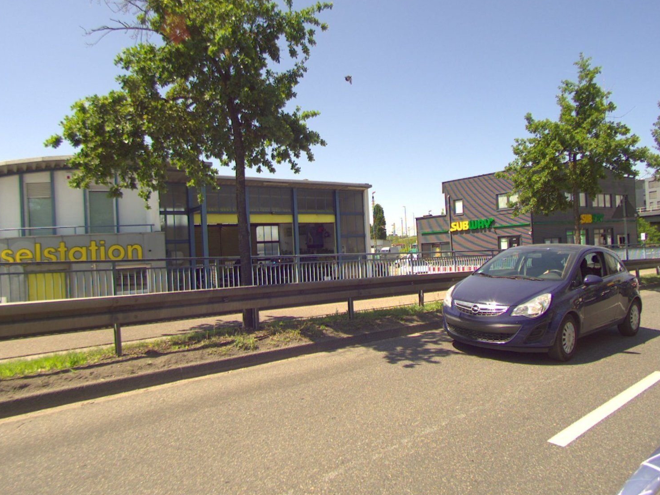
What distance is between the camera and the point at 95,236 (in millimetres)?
16348

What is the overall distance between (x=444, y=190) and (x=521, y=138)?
23.0 m

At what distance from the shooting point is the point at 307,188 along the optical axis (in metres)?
25.8

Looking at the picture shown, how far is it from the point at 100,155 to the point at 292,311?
5161 mm

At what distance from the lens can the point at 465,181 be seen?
37.0 meters

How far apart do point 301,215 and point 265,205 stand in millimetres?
2480

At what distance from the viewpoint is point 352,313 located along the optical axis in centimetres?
850

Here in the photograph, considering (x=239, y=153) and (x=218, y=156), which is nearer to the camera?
(x=218, y=156)

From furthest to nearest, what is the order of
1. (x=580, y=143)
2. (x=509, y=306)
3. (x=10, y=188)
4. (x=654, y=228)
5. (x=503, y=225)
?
1. (x=654, y=228)
2. (x=503, y=225)
3. (x=10, y=188)
4. (x=580, y=143)
5. (x=509, y=306)

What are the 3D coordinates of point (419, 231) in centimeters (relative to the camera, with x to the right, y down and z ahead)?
(800, -138, 4035)

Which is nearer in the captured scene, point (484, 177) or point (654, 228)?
point (484, 177)

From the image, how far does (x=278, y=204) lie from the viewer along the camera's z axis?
967 inches

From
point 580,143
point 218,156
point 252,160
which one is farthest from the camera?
point 580,143

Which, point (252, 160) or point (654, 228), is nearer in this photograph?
point (252, 160)

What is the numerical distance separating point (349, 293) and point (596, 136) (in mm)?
10513

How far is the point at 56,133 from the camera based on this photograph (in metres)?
5.83

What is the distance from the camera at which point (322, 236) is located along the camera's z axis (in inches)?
1257

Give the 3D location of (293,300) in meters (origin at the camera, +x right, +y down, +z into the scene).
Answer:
(-0.55, 0.77, 6.62)

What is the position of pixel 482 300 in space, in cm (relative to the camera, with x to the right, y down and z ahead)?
(201, 68, 607)

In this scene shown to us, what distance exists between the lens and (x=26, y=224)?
1688 cm

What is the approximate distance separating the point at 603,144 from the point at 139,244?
637 inches

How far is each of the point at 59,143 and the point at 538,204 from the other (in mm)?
14244

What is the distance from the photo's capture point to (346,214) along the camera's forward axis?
1086 inches
